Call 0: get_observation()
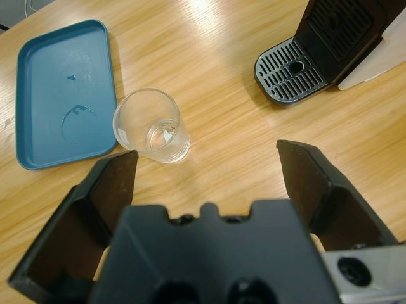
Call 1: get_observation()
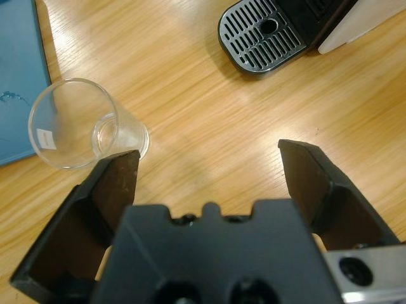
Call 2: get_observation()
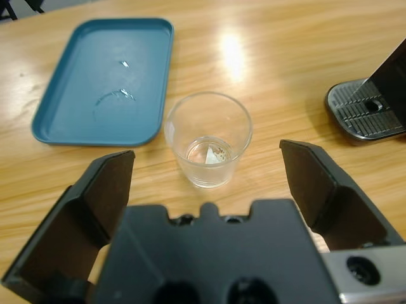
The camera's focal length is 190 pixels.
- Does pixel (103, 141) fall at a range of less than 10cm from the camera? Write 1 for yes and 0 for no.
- 0
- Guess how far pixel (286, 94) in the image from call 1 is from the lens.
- 22.5cm.
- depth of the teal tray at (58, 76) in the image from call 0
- 31.1cm.
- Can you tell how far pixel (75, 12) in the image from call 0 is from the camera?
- 33.2cm.
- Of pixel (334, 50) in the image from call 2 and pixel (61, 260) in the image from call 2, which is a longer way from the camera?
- Pixel (334, 50) in the image from call 2.
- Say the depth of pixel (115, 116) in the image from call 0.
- 20.1cm.
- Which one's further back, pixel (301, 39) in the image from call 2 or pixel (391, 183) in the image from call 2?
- Pixel (301, 39) in the image from call 2.
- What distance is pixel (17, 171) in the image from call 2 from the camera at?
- 22.8cm.
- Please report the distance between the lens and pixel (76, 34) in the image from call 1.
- 23.3cm.
